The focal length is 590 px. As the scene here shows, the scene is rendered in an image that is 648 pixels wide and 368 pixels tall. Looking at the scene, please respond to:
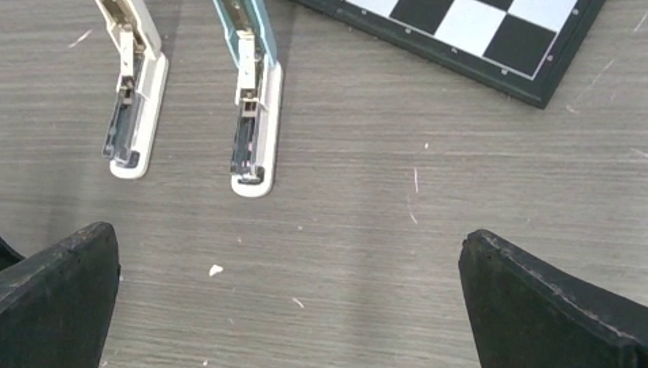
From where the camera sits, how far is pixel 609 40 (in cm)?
39.3

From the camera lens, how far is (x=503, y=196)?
0.38 metres

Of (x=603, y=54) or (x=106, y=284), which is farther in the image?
(x=603, y=54)

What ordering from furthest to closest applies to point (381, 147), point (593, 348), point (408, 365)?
1. point (381, 147)
2. point (408, 365)
3. point (593, 348)

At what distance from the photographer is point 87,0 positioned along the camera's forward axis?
50.1cm

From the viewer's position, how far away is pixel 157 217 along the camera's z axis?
434mm

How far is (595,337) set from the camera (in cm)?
8.5

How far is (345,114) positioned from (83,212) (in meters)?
0.22

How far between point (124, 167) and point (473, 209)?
0.26m

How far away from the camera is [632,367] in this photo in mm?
76

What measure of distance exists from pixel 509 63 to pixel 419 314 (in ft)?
0.56

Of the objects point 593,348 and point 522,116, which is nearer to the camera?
point 593,348

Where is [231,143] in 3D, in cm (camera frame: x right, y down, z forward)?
(-7.0, -3.0, 43.6)

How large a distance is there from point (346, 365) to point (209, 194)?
6.10 inches

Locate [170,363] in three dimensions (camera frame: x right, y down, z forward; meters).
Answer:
(-0.107, 0.124, 0.405)

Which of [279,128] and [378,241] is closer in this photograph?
[378,241]

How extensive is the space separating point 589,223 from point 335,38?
0.22 metres

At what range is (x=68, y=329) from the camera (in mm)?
116

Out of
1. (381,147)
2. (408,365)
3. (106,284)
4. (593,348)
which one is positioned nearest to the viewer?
(593,348)

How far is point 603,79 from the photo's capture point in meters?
0.39

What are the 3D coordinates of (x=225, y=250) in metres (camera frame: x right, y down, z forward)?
(-0.070, 0.047, 0.417)

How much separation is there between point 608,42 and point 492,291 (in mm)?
327

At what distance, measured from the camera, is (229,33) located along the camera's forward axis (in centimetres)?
40.0
